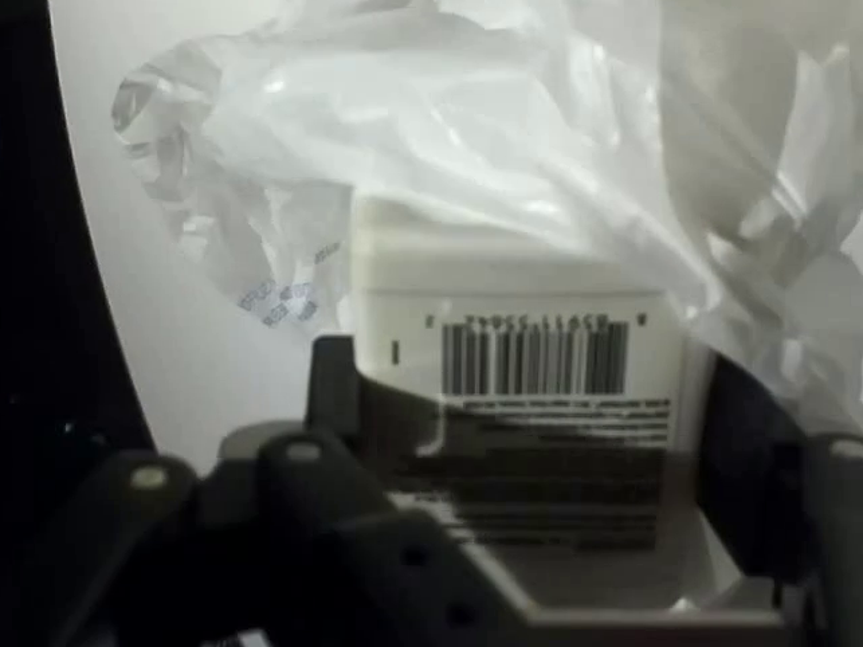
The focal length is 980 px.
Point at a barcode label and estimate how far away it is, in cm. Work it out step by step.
Location: (510, 356)
Edges: (441, 357), (627, 355)
Span in pixels = √((627 − 441)² + (357 − 355)²) = 186 px
Physical span ≈ 2.6 cm
Depth = focal length × physical span / span in pixels = 980 × 2.6 / 186 = 13.7 cm
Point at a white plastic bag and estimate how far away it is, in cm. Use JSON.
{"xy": [569, 124], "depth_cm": 13.6}
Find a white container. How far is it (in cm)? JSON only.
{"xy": [533, 426], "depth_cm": 14.7}
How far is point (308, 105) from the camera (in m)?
0.154
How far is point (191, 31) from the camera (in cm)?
54.1
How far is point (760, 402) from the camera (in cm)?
13.9
